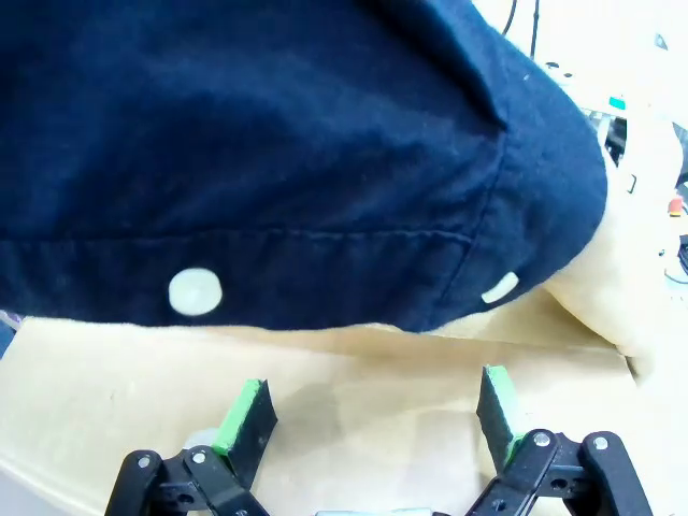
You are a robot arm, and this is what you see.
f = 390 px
<question>What's the range from the camera to the spot at x=618, y=36?</question>
<answer>About 2.22 metres</answer>
<question>What's the range from the camera to the spot at x=631, y=19?</question>
<answer>About 2.10 metres</answer>
<question>What's the range from the camera to the spot at x=673, y=272?</question>
<answer>About 0.55 metres</answer>
<question>What's the range from the camera to the spot at x=570, y=55?</question>
<answer>About 2.41 metres</answer>
